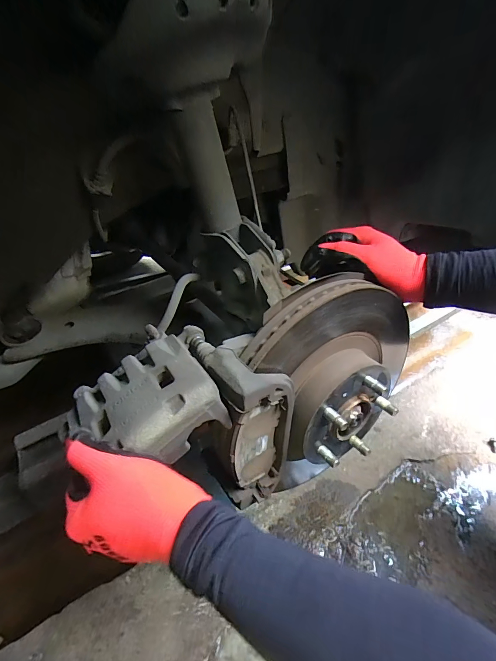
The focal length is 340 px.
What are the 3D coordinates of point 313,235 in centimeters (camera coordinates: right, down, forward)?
(14.0, -20.4, 72.7)

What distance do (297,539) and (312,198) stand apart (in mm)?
632

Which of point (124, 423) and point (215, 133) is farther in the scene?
point (215, 133)

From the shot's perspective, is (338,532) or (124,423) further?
(338,532)

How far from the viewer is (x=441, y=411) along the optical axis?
786mm

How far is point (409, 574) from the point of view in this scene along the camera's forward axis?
54.7cm

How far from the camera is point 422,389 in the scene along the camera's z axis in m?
0.845

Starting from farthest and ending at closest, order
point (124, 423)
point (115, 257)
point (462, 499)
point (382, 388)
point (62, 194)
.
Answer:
point (115, 257), point (462, 499), point (62, 194), point (382, 388), point (124, 423)

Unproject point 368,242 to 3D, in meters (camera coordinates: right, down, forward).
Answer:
(0.140, -0.102, 0.393)

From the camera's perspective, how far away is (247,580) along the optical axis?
0.210m

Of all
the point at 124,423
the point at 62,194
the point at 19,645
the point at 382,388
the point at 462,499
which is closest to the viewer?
the point at 124,423

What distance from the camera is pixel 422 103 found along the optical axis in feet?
1.543

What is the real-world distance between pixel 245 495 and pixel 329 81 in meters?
0.595

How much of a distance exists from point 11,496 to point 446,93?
972 mm

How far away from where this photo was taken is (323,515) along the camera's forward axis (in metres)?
0.631

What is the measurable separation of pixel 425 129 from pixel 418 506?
2.122 ft

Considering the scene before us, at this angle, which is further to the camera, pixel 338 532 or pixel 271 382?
pixel 338 532

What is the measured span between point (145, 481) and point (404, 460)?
631 millimetres

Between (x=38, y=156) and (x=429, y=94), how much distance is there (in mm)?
514

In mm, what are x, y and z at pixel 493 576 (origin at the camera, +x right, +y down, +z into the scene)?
(386, 388, 532)

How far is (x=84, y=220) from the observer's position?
0.485 metres

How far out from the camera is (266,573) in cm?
21.6

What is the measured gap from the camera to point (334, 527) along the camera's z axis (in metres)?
0.612
